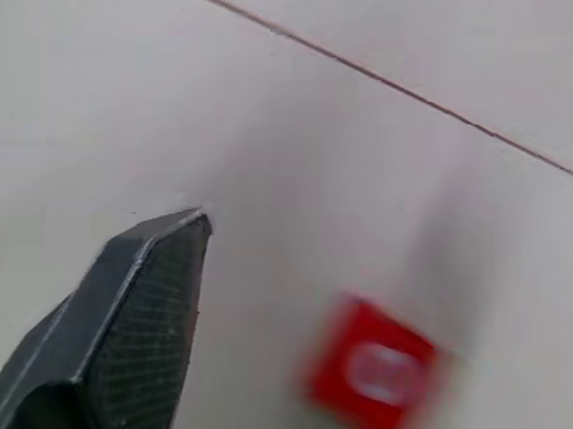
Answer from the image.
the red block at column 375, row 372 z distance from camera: 14.6 centimetres.
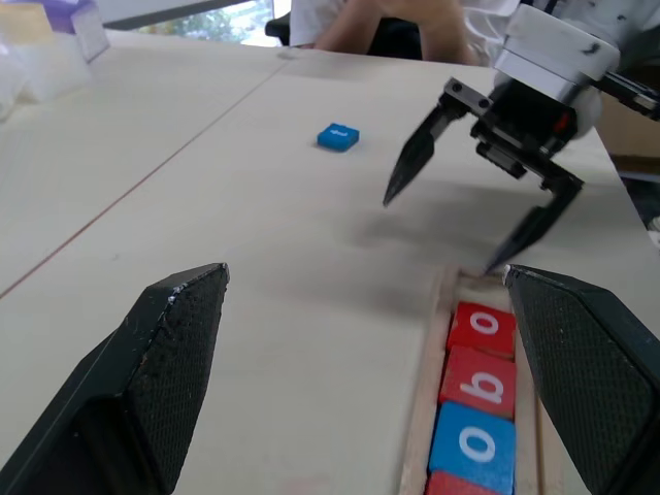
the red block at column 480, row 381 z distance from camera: 18.6 centimetres.
